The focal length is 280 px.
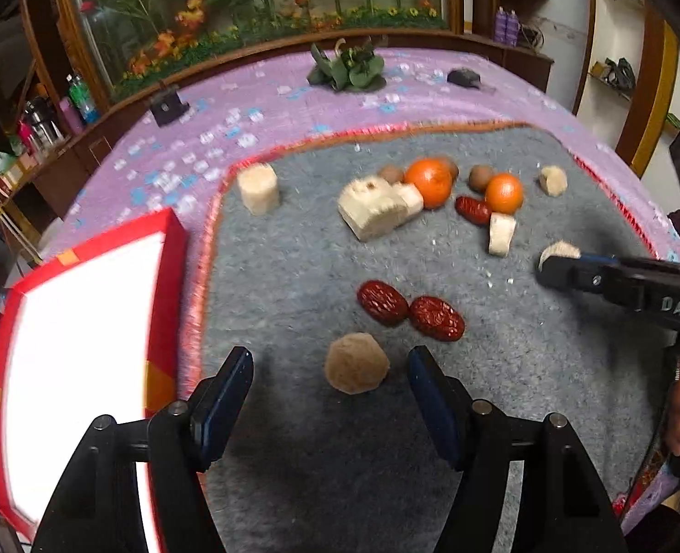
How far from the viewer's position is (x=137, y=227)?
183 mm

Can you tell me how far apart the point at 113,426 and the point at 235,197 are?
0.642 ft

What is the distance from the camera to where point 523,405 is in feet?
0.366

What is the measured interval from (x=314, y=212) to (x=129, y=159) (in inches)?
14.90

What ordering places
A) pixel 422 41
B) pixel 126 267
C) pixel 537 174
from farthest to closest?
pixel 422 41 → pixel 537 174 → pixel 126 267

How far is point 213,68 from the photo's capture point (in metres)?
0.898

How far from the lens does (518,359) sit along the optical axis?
0.413 feet

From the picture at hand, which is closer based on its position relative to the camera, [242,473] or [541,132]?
[242,473]

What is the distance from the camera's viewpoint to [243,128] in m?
0.313

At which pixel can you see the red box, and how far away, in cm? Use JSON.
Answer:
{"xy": [166, 269], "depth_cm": 15.6}

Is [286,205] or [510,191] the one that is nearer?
[510,191]

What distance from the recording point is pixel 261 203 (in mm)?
193

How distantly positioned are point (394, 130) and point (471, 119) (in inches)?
4.50

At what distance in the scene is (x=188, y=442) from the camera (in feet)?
0.197

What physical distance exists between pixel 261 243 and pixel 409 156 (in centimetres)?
14.8

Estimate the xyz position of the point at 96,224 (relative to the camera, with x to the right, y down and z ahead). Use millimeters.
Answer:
(-296, -64, 246)

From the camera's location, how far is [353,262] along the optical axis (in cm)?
17.1

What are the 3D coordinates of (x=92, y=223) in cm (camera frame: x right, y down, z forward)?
(-30.7, -6.6, 24.8)
